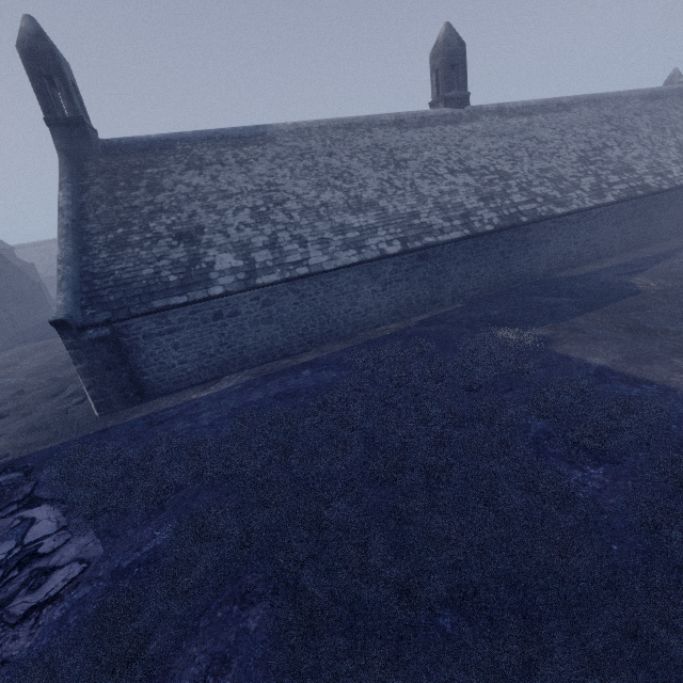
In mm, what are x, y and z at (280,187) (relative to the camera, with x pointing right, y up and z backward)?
(-2562, 6438, -14258)

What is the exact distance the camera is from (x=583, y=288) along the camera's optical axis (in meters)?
14.4

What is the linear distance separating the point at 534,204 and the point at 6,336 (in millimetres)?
36679

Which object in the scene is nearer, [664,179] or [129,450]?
[129,450]

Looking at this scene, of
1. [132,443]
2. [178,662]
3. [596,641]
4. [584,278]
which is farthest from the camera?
[584,278]

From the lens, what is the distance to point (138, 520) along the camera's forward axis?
6.38 meters

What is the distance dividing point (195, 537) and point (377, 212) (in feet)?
42.1

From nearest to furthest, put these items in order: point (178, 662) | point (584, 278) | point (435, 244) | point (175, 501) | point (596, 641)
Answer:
point (596, 641), point (178, 662), point (175, 501), point (435, 244), point (584, 278)

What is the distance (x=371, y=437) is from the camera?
7.56 meters

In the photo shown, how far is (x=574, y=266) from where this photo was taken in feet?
57.4

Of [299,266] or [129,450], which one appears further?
[299,266]

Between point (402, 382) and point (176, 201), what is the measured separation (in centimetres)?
1104

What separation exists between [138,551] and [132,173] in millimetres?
13671

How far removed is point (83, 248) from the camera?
11.5 m

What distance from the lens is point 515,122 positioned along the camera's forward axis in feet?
66.2

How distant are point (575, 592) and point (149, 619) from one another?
17.2ft

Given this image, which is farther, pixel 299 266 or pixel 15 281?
pixel 15 281

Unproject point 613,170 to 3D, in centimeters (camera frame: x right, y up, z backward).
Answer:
(1466, 925, -1844)

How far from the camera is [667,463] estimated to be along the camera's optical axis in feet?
17.3

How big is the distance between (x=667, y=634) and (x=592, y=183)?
67.0ft

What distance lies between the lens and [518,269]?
1612 centimetres

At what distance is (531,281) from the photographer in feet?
54.6

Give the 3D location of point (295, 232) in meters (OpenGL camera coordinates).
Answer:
(-1.79, 4.21, -13.16)
